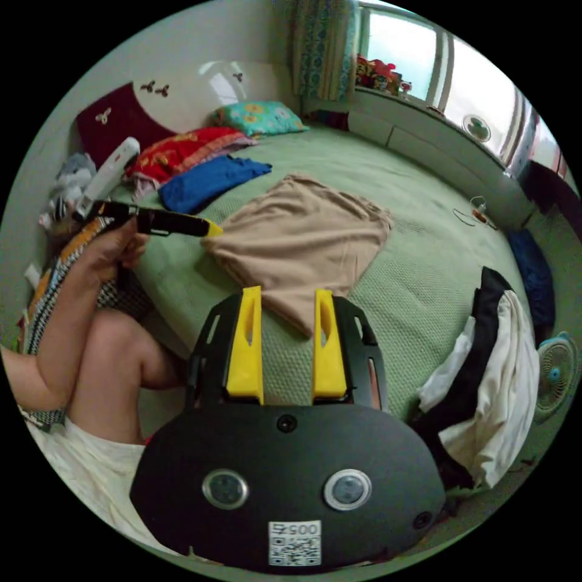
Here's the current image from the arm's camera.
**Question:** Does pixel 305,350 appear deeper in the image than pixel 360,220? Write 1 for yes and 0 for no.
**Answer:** 0

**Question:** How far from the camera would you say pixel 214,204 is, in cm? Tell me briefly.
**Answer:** 39.5cm.

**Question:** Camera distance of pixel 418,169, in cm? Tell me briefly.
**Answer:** The depth is 76.2cm.

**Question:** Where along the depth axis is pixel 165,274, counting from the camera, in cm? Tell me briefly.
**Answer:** I'd say 31.4cm.

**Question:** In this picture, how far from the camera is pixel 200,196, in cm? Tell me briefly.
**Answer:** 38.2cm or so.

